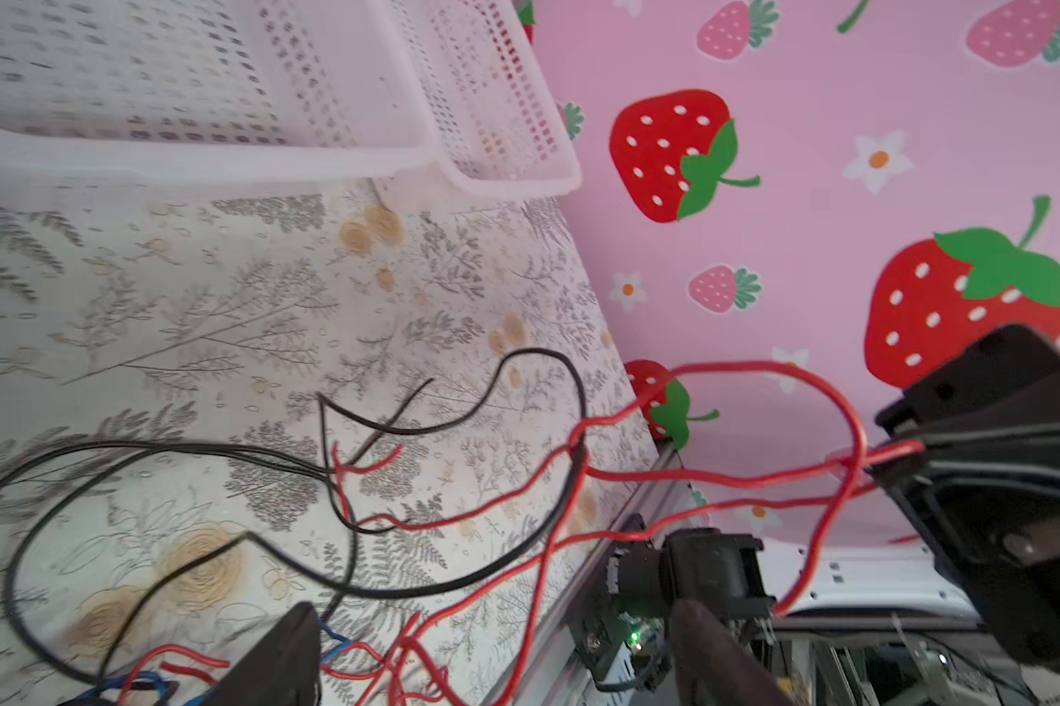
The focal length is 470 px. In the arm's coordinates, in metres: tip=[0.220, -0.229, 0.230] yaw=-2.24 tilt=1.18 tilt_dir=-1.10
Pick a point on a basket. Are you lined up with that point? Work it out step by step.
Basket: at (109, 58)
Spot straight below the gripper: (170, 648)
Offset right in the image ≈ -0.127 m
Offset up in the image ≈ 0.290 m
Image right, in the arm's axes = (cos(yaw), sin(yaw)) = (cos(-2.24), sin(-2.24)) = (-0.620, -0.784)
Image up, in the arm's axes = (-sin(yaw), cos(yaw)) = (0.784, -0.620)
Move = offset right · image right + offset up · image up = -0.127 · (-0.620, -0.784) + 0.290 · (0.784, -0.620) = (0.306, -0.080) m
New position = tip + move = (0.220, -0.229) + (0.306, -0.080) = (0.526, -0.309) m
Distance to move = √(0.306² + (-0.080)²) = 0.316 m
Lined up (within 0.02 m)? 0.316 ≥ 0.02, so no
